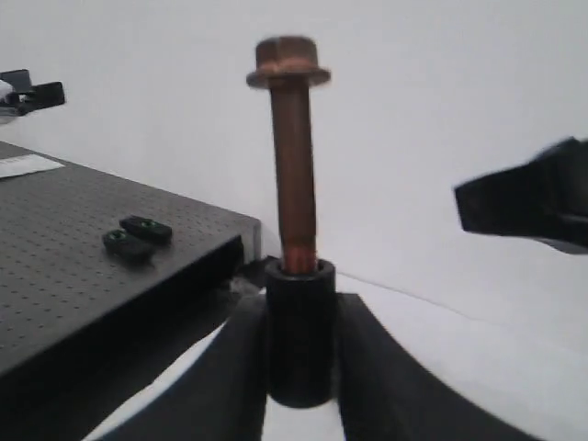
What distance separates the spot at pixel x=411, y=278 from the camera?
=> About 719 mm.
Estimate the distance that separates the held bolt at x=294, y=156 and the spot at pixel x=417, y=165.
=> About 576 mm.
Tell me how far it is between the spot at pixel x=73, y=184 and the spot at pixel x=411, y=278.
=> About 709 mm.
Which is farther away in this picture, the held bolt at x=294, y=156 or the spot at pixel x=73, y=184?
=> The spot at pixel x=73, y=184.
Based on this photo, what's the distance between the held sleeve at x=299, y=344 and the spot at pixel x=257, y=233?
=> About 751 mm.
